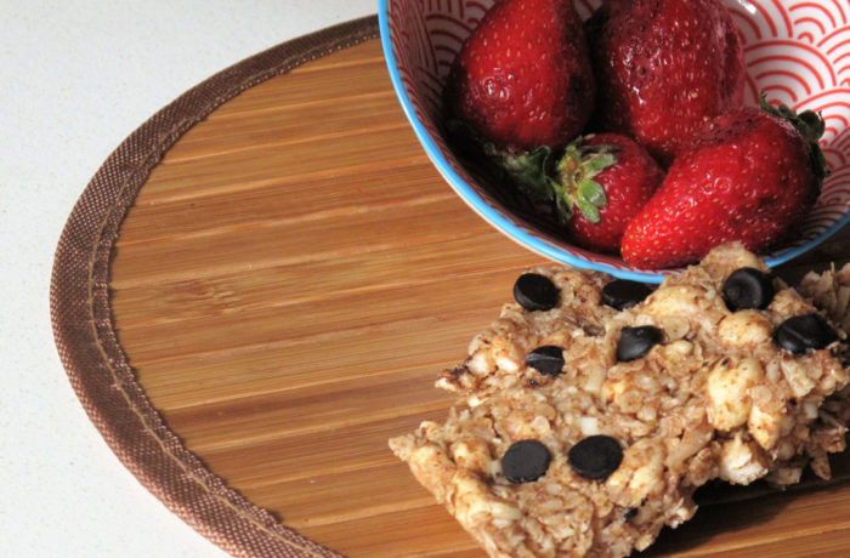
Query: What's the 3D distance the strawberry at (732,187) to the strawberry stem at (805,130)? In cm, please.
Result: 3.0 centimetres
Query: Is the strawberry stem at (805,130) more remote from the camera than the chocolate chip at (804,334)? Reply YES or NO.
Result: YES
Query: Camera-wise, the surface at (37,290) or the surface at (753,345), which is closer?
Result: The surface at (753,345)
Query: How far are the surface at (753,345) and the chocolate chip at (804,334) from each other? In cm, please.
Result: 0.8 centimetres
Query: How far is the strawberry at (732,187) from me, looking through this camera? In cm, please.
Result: 30.9 centimetres
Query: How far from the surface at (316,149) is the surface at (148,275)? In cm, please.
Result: 4.9 centimetres
